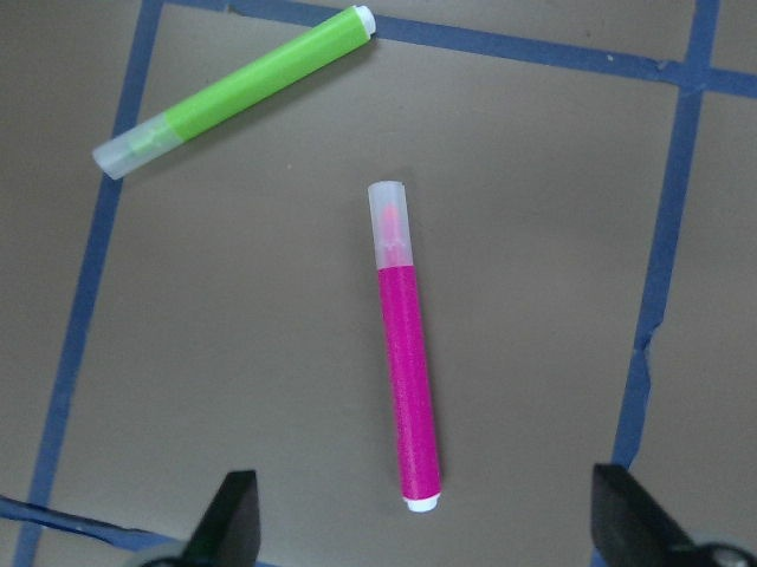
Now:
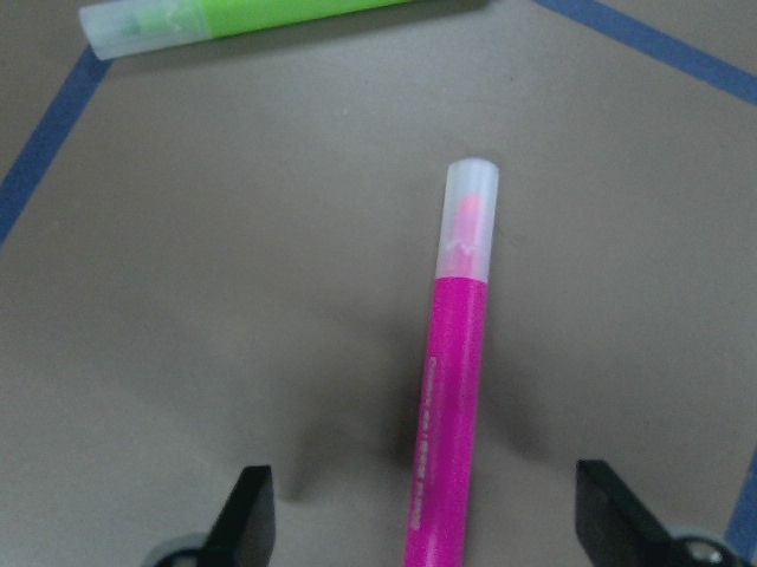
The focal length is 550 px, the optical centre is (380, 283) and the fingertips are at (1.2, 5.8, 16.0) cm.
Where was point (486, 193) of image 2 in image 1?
[397, 202]
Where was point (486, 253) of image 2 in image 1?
[407, 245]
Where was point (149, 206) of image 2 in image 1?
[175, 272]
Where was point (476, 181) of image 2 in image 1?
[387, 196]
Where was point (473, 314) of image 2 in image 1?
[406, 292]
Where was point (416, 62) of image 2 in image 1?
[333, 113]
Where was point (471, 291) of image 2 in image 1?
[400, 275]
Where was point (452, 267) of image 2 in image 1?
[384, 261]
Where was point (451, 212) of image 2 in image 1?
[375, 221]
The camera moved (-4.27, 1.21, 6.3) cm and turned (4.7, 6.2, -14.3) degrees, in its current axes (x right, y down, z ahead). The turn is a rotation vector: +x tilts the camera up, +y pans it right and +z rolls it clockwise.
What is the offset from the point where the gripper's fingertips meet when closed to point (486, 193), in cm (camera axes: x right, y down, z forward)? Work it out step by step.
In image 1: (397, 202)
Lens distortion: small
With the camera's turn undone = (397, 202) rotated by (-4.7, -6.2, 14.3) degrees = (352, 246)
Disparity in x = 352 - 486 = -134 px
Pixels from centre = 352 - 380 = -28 px
Depth = (focal length · move right - pixels from centre · move ahead) / disparity = (550 · (-4.27) - (-28) · 6.3) / (-134) = (-2348.5 - (-176.4)) / (-134) = -2172.1 / (-134) = 16.2 cm
Right of the camera = (x - centre x) · depth / focal length = (486 - 380) · 16.2 / 550 = 3.1 cm
Down from the camera = (y - centre y) · depth / focal length = (193 - 283) · 16.2 / 550 = -2.7 cm
From the fingertips = (right, down, depth) - fingertips = (3.1, -2.7, 16.2) - (1.2, 5.8, 16.0) = (1.9, -8.5, 0.2) cm
Is that point where the fingertips would close? no
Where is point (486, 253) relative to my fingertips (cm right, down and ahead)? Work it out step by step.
In image 1: (407, 245)
Lens distortion: small
With the camera's turn undone = (407, 245) rotated by (-4.7, -6.2, 14.3) degrees = (351, 290)
Disparity in x = 351 - 486 = -135 px
Pixels from centre = 351 - 380 = -29 px
Depth = (focal length · move right - pixels from centre · move ahead) / disparity = (550 · (-4.27) - (-29) · 6.3) / (-135) = (-2348.5 - (-182.7)) / (-135) = -2165.8 / (-135) = 16.0 cm
Right of the camera = (x - centre x) · depth / focal length = (486 - 380) · 16.0 / 550 = 3.1 cm
Down from the camera = (y - centre y) · depth / focal length = (253 - 283) · 16.0 / 550 = -0.9 cm
From the fingertips = (right, down, depth) - fingertips = (3.1, -0.9, 16.0) - (1.2, 5.8, 16.0) = (1.9, -6.7, 0.0) cm
Is that point where the fingertips would close? no
